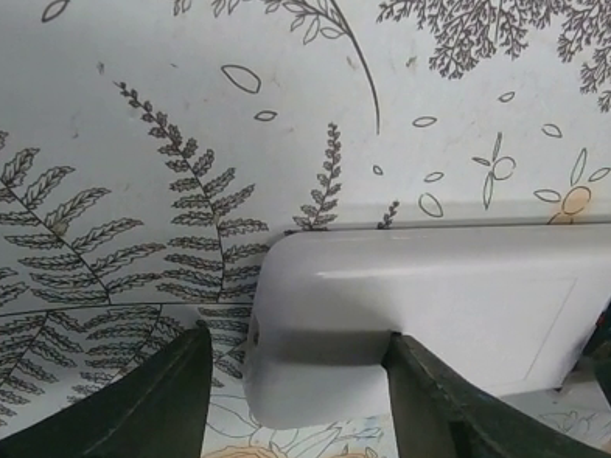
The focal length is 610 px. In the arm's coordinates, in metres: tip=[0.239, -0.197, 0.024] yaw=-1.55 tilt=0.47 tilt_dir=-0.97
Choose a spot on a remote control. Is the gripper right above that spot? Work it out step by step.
Remote control: pixel (440, 301)
Spot straight below the gripper: (297, 346)
Gap right in the image ≈ 0.033 m
Gap up in the image ≈ 0.010 m
Image right, in the arm's axes = (cos(yaw), sin(yaw)) = (cos(-1.55), sin(-1.55)) = (0.021, -1.000)
Image up, in the arm's axes = (-sin(yaw), cos(yaw)) = (1.000, 0.021)
Move = gap right * image right + gap up * image up = 0.033 * (0.021, -1.000) + 0.010 * (1.000, 0.021) = (0.011, -0.033) m
Goal = tip + move = (0.239, -0.197) + (0.011, -0.033) = (0.250, -0.230) m
Distance to move = sqrt(0.011^2 + (-0.033)^2) = 0.035 m
Lined up (within 0.02 m)? 0.035 >= 0.02, so no
